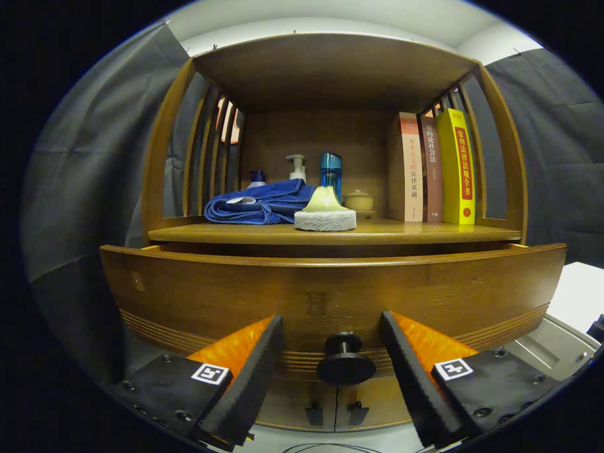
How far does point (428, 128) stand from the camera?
15.51 inches

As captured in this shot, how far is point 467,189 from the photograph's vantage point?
33.2cm

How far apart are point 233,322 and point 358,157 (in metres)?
0.60

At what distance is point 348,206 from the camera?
544mm

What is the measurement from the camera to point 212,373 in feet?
0.21

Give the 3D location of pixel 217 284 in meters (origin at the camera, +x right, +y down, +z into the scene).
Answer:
(-0.071, 0.054, 0.164)

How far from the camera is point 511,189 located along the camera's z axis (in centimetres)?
21.8

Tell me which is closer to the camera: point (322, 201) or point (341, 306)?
point (341, 306)

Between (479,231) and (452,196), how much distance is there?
0.17 m

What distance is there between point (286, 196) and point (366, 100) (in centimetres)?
44.4

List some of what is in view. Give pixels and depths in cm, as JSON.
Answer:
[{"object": "countertop", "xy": [428, 233], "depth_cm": 23.2}, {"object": "dark round knob", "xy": [345, 362], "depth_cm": 10.6}, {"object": "folded blue towel", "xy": [260, 206], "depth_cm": 36.2}, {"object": "small lidded jar", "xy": [360, 200], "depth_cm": 52.2}, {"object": "blue bottle", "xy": [331, 172], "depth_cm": 54.7}, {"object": "pump bottle", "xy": [297, 168], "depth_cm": 59.1}]

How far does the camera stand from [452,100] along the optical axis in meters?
0.35

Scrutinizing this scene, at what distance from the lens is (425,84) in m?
0.36

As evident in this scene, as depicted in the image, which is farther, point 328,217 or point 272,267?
point 328,217

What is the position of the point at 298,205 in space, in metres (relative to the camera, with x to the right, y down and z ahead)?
(-0.007, -0.042, 0.374)

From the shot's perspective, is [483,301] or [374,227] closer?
[483,301]

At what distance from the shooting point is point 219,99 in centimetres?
43.6

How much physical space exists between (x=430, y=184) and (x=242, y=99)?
577 mm
